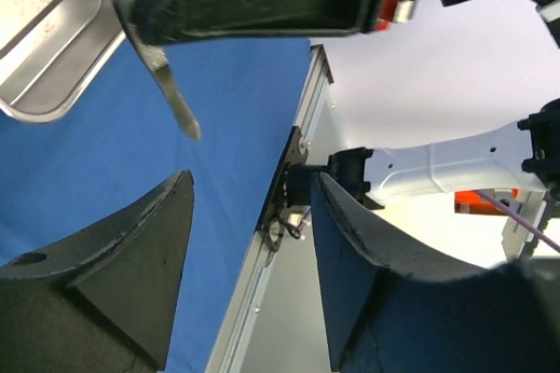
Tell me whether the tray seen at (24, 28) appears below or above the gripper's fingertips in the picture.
Above

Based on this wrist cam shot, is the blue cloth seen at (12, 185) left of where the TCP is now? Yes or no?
Yes

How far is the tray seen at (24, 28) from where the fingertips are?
About 21.4 centimeters

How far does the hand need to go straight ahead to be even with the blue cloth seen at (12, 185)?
About 5.6 centimeters

